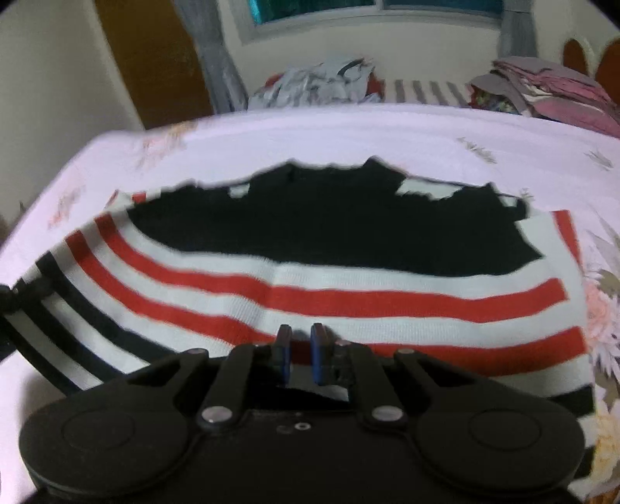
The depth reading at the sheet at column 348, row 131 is 36 centimetres.
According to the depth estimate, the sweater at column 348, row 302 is 17 centimetres from the camera.
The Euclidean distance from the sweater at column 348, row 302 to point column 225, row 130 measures 42 centimetres.
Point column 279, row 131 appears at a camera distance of 40 centimetres.
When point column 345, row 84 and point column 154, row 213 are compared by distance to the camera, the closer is point column 154, row 213.
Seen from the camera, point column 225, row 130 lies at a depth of 46 centimetres.
